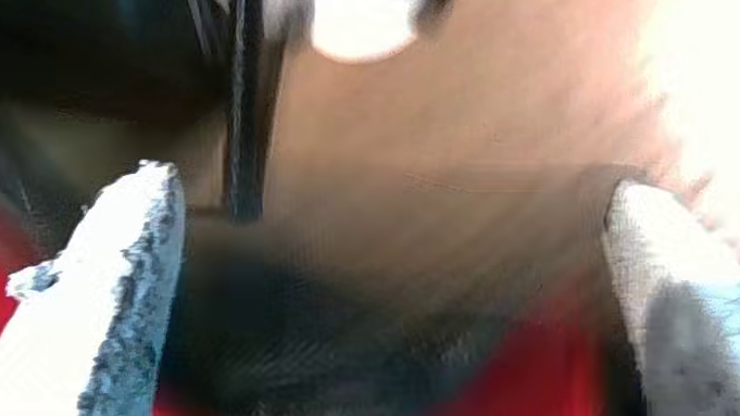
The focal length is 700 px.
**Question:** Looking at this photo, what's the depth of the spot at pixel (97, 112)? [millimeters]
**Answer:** 400 millimeters

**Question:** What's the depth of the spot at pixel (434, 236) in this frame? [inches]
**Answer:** 16 inches

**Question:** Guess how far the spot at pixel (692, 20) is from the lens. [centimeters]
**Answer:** 34 centimeters

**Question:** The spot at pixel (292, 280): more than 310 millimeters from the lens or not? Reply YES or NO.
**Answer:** YES

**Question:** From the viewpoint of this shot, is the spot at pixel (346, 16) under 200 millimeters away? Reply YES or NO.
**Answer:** NO

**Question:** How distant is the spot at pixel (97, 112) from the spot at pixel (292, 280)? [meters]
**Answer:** 0.15 meters

